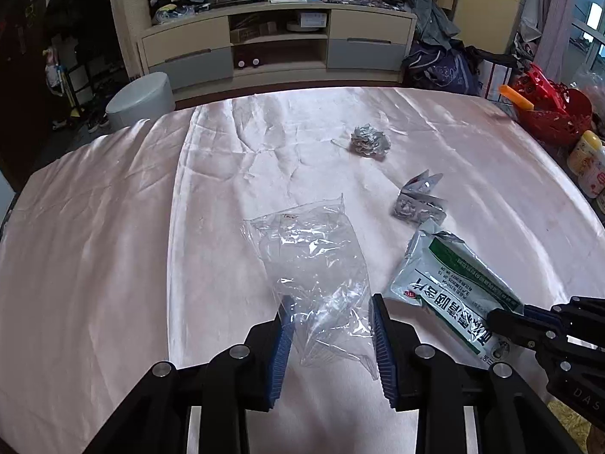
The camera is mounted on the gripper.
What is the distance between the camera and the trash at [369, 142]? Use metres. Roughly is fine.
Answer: 0.29 metres.
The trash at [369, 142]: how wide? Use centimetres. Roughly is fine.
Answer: 4 centimetres.
